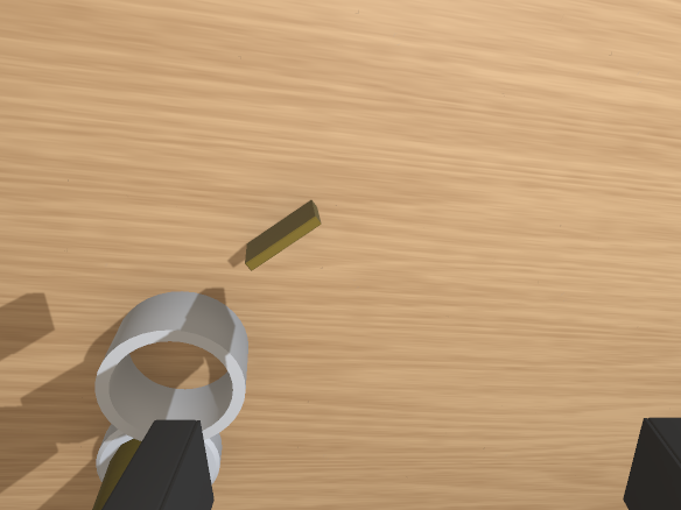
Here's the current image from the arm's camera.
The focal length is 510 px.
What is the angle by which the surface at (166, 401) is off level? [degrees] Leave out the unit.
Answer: 90
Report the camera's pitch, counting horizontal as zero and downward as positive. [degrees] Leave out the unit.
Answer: 64
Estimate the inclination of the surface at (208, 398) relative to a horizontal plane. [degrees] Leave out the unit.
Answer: 90
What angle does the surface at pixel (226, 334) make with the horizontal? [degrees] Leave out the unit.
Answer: 90
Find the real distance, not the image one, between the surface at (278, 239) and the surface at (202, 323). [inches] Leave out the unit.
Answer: 2.9
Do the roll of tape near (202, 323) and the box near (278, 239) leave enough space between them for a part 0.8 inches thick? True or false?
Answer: true
